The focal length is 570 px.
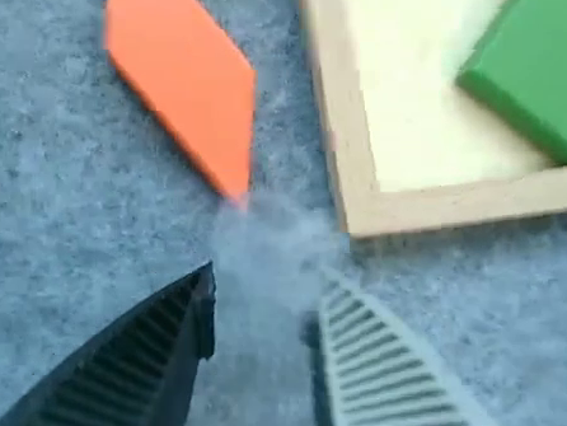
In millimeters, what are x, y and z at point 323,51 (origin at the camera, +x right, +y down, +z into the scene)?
(9, -37, 132)

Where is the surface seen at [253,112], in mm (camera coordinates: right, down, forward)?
(-7, -23, 132)

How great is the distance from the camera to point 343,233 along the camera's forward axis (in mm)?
140

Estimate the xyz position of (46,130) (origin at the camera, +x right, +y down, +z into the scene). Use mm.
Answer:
(-56, -19, 131)

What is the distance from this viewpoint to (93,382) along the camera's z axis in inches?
3.59

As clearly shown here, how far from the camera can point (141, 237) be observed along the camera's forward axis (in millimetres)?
133

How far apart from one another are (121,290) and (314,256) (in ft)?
0.151

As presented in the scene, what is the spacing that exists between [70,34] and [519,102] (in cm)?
10.6

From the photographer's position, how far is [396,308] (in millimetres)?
142

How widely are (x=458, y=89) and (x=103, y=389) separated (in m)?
0.107

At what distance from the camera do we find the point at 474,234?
146 millimetres

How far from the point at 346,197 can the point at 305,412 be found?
0.052 metres

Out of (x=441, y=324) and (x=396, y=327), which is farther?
(x=441, y=324)

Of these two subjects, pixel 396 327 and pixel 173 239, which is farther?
pixel 173 239

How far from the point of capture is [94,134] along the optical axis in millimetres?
133

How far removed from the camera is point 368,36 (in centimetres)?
14.1

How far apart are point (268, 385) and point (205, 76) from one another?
0.074 m

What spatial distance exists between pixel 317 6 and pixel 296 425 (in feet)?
0.321

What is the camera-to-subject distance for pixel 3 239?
0.422 feet

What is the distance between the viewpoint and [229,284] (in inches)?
5.25
